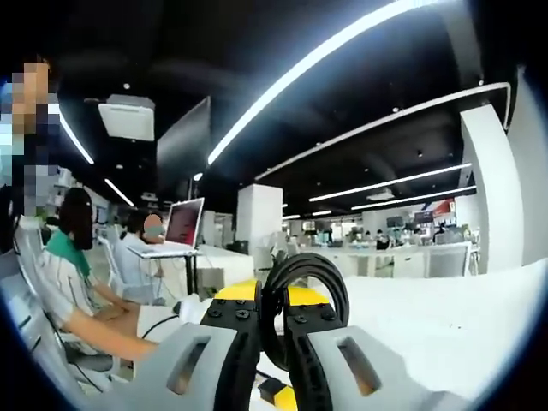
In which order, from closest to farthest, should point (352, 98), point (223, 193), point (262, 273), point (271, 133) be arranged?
point (352, 98) < point (271, 133) < point (262, 273) < point (223, 193)

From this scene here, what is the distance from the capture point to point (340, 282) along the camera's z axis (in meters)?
0.127

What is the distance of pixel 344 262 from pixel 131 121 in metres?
3.904

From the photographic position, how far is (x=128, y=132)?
211.8 centimetres

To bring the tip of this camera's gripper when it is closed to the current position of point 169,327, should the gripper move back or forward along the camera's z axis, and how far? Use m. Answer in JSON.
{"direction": "forward", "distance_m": 0.213}

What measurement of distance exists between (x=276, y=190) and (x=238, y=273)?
11.843 feet

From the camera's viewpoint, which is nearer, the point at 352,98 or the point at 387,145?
the point at 352,98

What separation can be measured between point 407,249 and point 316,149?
2421mm

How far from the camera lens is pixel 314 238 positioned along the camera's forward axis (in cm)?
465.5

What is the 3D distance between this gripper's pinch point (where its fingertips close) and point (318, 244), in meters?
4.660

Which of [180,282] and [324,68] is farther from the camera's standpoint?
[324,68]

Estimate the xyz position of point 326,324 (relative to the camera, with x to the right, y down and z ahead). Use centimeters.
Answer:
(2.4, 5.3, 6.5)

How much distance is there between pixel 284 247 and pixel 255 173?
2.070 m

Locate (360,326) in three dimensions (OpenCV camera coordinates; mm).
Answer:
(246, 343, 380)

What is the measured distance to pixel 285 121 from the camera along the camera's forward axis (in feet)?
8.987

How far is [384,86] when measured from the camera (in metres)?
1.624

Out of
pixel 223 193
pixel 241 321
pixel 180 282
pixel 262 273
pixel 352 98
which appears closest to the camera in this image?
pixel 241 321

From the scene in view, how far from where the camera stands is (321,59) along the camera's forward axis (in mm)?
1230

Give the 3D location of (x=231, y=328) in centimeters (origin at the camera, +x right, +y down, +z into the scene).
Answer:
(-1.7, 5.2, 6.2)

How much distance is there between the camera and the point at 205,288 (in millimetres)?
1998

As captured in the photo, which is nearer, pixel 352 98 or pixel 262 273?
pixel 352 98

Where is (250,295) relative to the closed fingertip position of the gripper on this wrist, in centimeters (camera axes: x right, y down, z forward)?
(-2.3, -0.6, -3.8)

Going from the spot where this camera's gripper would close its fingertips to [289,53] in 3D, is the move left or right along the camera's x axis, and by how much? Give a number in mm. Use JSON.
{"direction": "right", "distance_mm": 183}

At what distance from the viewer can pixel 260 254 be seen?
458.6 cm

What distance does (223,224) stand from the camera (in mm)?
5432

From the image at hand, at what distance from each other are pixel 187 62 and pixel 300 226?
15.672ft

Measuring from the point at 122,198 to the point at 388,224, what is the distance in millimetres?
8218
